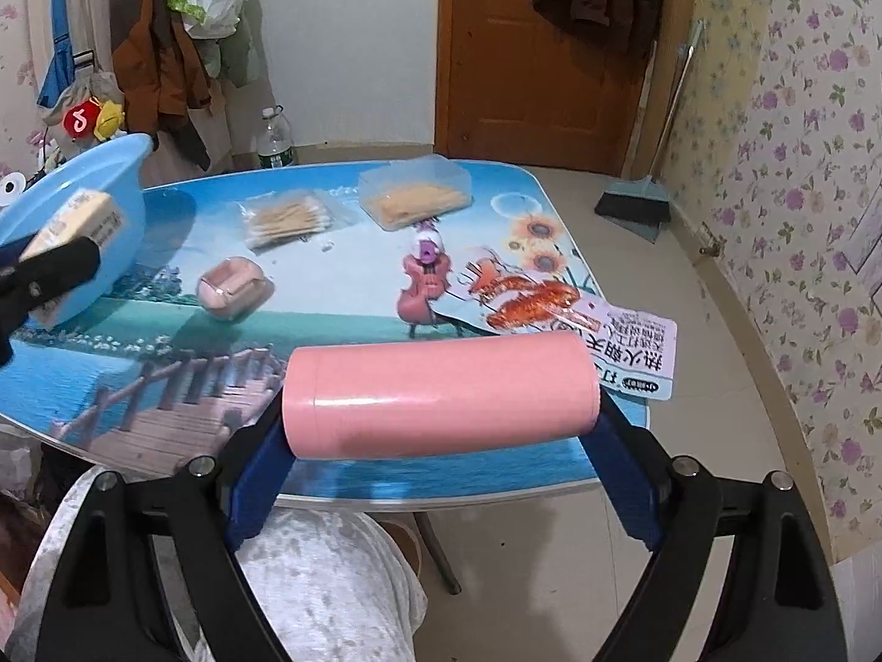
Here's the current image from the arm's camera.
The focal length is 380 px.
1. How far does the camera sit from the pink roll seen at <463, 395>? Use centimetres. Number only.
9.4
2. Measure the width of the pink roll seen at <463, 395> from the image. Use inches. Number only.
1.2
